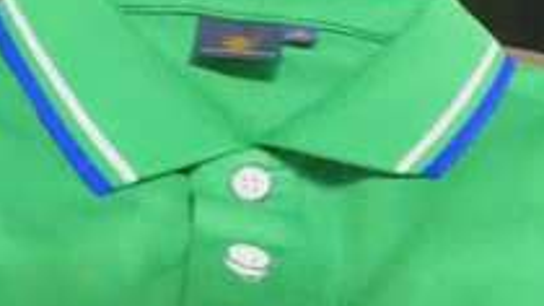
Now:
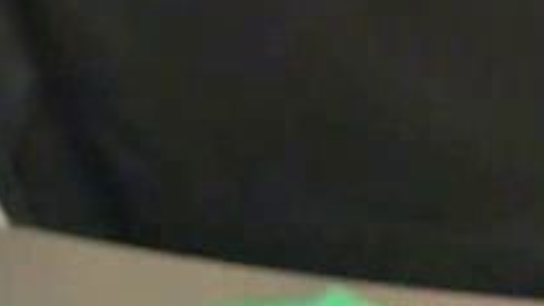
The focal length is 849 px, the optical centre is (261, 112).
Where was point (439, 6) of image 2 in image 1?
out of view
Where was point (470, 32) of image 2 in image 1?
out of view
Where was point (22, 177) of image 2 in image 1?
out of view
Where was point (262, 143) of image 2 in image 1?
out of view
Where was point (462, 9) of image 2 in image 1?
out of view
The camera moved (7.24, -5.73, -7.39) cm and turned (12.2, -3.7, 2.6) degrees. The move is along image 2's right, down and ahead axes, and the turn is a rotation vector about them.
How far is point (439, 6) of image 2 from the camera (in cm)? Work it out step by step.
In image 1: out of view, so can't triangulate
Estimated depth ~ 86.6 cm
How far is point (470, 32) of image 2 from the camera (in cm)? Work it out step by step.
In image 1: out of view, so can't triangulate
Estimated depth ~ 86.9 cm
